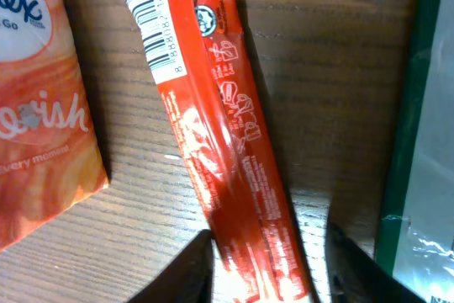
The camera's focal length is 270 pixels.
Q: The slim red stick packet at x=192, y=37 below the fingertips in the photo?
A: No.
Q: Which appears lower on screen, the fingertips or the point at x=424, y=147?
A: The fingertips are lower in the picture.
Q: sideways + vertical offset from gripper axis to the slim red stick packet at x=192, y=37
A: It's 1.9 cm to the left and 6.8 cm up.
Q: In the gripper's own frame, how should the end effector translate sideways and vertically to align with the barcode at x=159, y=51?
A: In the gripper frame, pointing the fingers straight at the barcode at x=159, y=51 calls for a shift of 2.9 cm to the left and 6.5 cm up.
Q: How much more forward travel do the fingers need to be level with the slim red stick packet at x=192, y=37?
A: Roughly 0.8 cm.
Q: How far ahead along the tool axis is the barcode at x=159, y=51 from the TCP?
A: About 0.9 cm along the axis.
